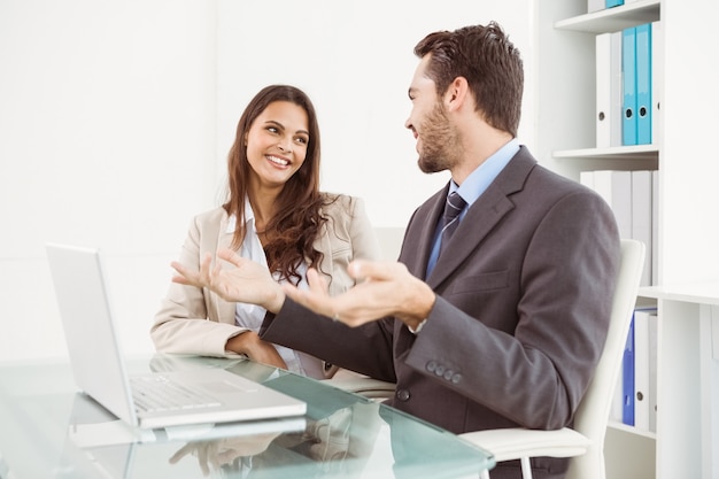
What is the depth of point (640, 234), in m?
2.969
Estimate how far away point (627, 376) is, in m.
3.027
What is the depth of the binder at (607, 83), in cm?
309.6
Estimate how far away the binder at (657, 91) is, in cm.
289.6
